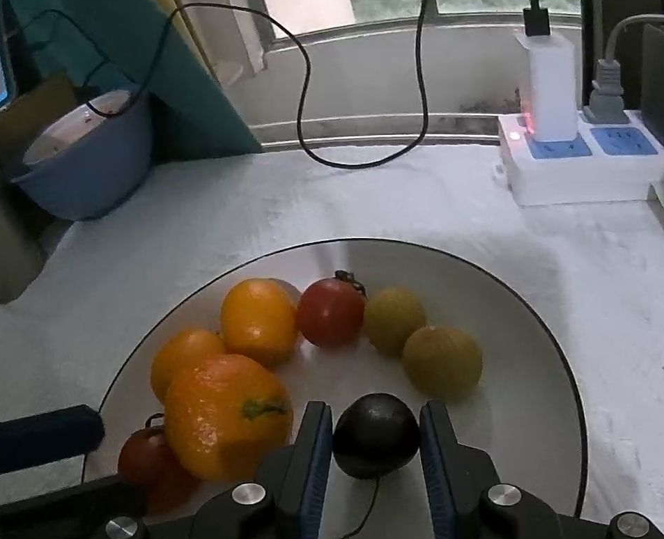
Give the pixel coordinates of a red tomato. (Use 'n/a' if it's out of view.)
(151,466)
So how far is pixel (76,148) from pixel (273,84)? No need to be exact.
1.79m
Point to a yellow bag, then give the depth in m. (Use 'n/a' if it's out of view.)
n/a
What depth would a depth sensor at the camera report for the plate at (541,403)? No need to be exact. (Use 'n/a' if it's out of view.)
0.11m
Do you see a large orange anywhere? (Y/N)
Y
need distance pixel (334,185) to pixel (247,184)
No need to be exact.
0.07m
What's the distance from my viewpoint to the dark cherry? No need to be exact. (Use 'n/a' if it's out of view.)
0.11m
